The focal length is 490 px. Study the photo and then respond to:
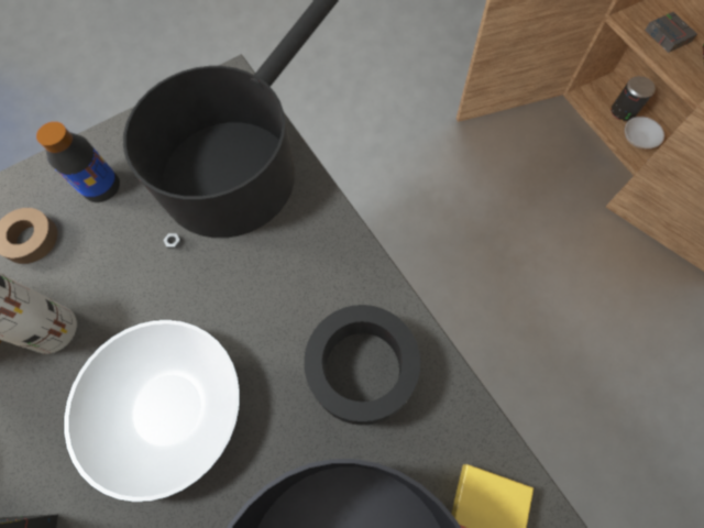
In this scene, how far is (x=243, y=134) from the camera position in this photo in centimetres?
61.9

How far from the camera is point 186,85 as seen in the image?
558 mm

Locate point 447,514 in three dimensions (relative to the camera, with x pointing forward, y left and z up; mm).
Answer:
(353, -68, -180)

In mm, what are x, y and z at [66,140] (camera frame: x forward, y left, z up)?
(508, 297, 128)

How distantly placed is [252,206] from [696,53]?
3.998ft

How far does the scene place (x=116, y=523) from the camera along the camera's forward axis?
0.46m

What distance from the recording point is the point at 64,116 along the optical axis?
5.006ft

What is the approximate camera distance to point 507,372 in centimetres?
119.3

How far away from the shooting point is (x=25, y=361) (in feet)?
1.71

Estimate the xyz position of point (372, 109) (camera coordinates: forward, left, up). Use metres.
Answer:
(1.504, -0.060, 0.473)

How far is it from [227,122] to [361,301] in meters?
0.29

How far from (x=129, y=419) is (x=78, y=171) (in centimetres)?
27.1

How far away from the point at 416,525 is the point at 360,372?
0.486 feet

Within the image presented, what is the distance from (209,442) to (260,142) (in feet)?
1.16

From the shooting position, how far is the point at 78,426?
46.2 centimetres

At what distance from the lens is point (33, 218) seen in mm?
564

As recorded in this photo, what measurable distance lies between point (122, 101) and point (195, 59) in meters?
0.27

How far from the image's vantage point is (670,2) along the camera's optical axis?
124.3cm
